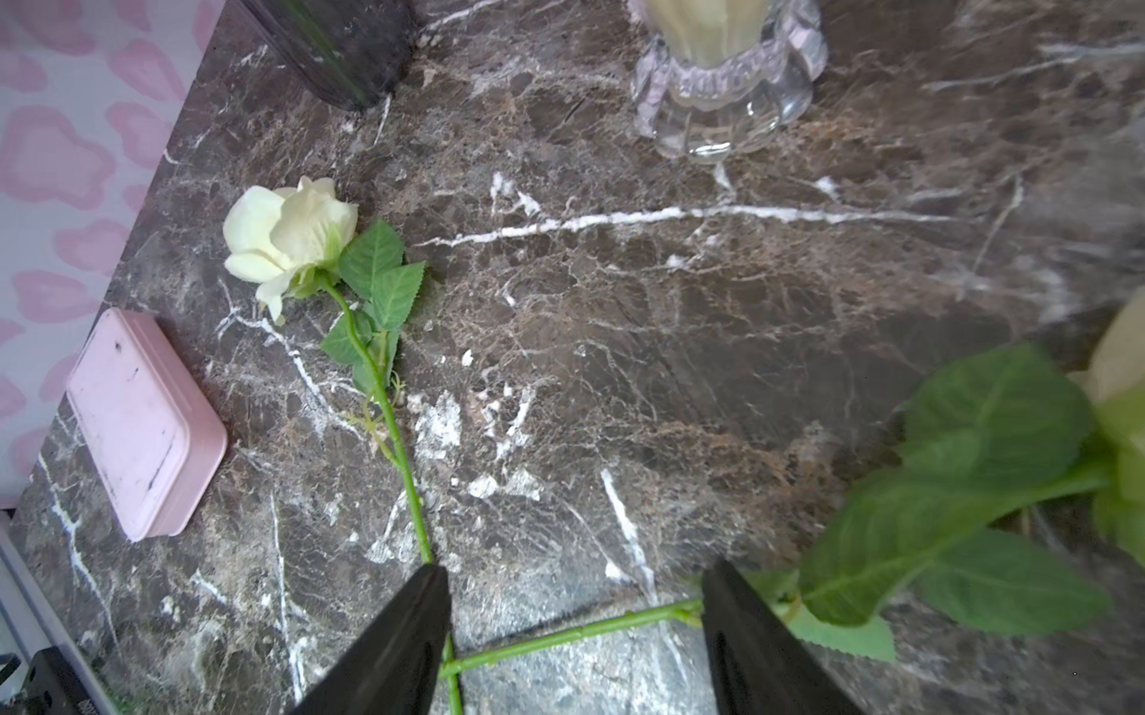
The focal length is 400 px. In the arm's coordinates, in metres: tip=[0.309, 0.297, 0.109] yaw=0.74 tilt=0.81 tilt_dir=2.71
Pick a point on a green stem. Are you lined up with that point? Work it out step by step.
Green stem: at (677, 612)
Where the gripper would land if it went straight down: (650, 536)
Gap right in the image ≈ 0.010 m
Gap up in the image ≈ -0.027 m
Image right, in the arm's axes = (cos(yaw), sin(yaw)) = (cos(0.74), sin(0.74)) = (0.738, 0.674)
Image up, in the arm's axes = (-sin(yaw), cos(yaw)) = (-0.674, 0.738)
Move = gap right * image right + gap up * image up = 0.010 * (0.738, 0.674) + (-0.027) * (-0.674, 0.738) = (0.026, -0.013) m
Target = tip + move = (0.309, 0.297) + (0.026, -0.013) = (0.335, 0.284) m
Length of the move = sqrt(0.026^2 + (-0.013)^2) = 0.029 m
Lined up (within 0.02 m)? 0.029 >= 0.02, so no
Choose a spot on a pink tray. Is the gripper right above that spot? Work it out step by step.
Pink tray: at (152, 428)
Where the gripper would land if it went straight down: (650, 536)
Gap right in the image ≈ -0.351 m
Gap up in the image ≈ 0.053 m
Image right, in the arm's axes = (cos(yaw), sin(yaw)) = (cos(0.74), sin(0.74)) = (0.738, 0.674)
Image up, in the arm's axes = (-sin(yaw), cos(yaw)) = (-0.674, 0.738)
Move = gap right * image right + gap up * image up = -0.351 * (0.738, 0.674) + 0.053 * (-0.674, 0.738) = (-0.295, -0.197) m
Target = tip + move = (0.309, 0.297) + (-0.295, -0.197) = (0.014, 0.100) m
Length of the move = sqrt((-0.295)^2 + (-0.197)^2) = 0.355 m
Lined up (within 0.02 m)? 0.355 >= 0.02, so no
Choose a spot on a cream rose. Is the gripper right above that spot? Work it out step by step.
Cream rose: at (288, 229)
Where the gripper would land if it went straight down: (650, 536)
Gap right in the image ≈ -0.203 m
Gap up in the image ≈ 0.159 m
Image right, in the arm's axes = (cos(yaw), sin(yaw)) = (cos(0.74), sin(0.74)) = (0.738, 0.674)
Image up, in the arm's axes = (-sin(yaw), cos(yaw)) = (-0.674, 0.738)
Move = gap right * image right + gap up * image up = -0.203 * (0.738, 0.674) + 0.159 * (-0.674, 0.738) = (-0.257, -0.019) m
Target = tip + move = (0.309, 0.297) + (-0.257, -0.019) = (0.052, 0.278) m
Length of the move = sqrt((-0.257)^2 + (-0.019)^2) = 0.258 m
Lined up (within 0.02 m)? 0.258 >= 0.02, so no
